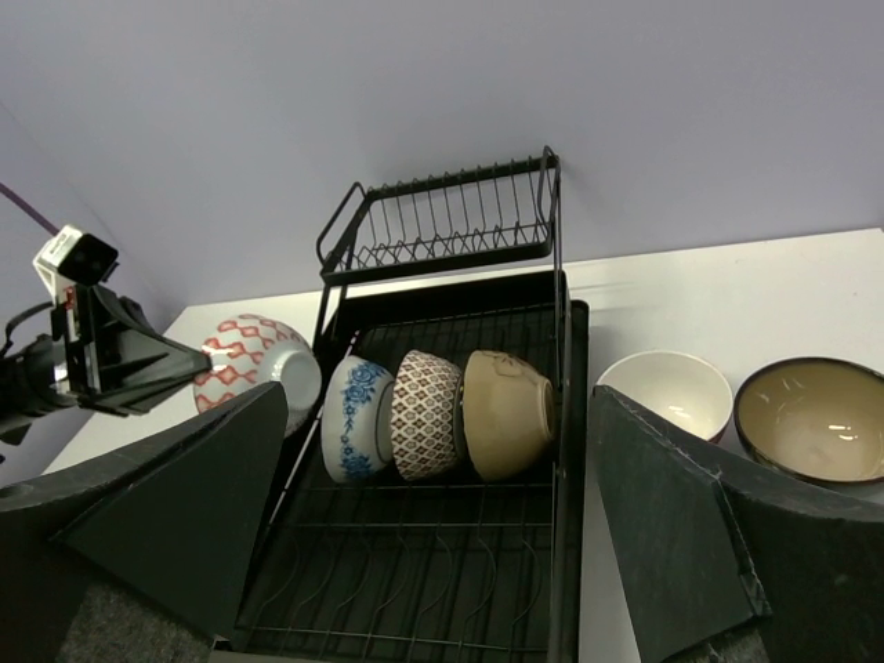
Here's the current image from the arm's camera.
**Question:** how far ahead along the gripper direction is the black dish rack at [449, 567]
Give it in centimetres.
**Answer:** About 5.5 cm.

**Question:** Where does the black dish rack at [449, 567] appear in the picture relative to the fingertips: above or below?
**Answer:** Below.

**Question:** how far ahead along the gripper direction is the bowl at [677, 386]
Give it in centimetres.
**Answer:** About 20.6 cm.

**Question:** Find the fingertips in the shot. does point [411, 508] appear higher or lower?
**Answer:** Lower.

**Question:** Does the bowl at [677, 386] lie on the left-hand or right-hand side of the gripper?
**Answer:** Right.

